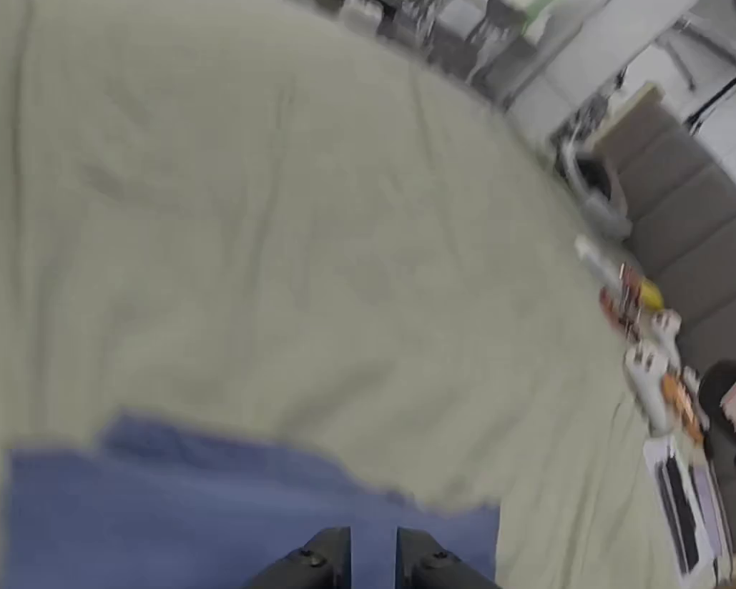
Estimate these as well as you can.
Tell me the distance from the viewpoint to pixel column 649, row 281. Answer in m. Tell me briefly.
The estimated depth of pixel column 649, row 281 from the camera is 0.810 m.
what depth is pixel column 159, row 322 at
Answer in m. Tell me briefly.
Relative to the camera, pixel column 159, row 322 sits at a depth of 0.199 m.
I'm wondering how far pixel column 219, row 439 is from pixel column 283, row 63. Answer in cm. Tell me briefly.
Measured point to point, pixel column 283, row 63 and pixel column 219, row 439 are 48.1 cm apart.
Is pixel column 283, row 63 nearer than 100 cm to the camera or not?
yes
